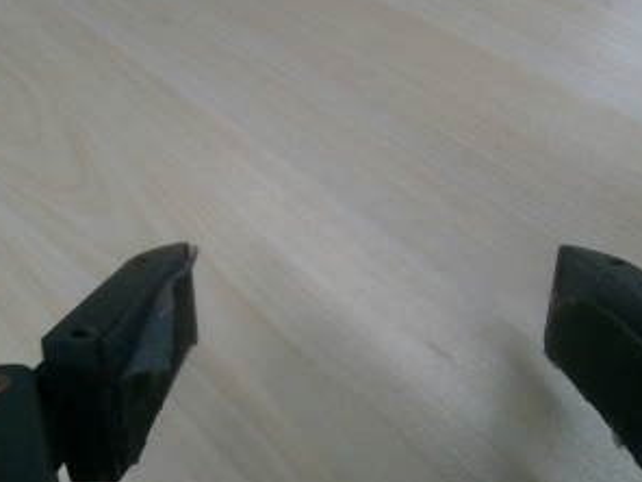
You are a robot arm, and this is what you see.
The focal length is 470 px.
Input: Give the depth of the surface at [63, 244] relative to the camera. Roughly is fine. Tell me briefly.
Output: The depth of the surface at [63, 244] is 0.14 m.
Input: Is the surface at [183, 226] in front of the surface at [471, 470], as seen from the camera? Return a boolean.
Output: False
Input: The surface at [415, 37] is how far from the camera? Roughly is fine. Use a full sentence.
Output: Along the camera's viewing axis, the surface at [415, 37] is 0.17 m out.
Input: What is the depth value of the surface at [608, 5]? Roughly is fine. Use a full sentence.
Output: Measured from the camera, the surface at [608, 5] is 0.17 m away.
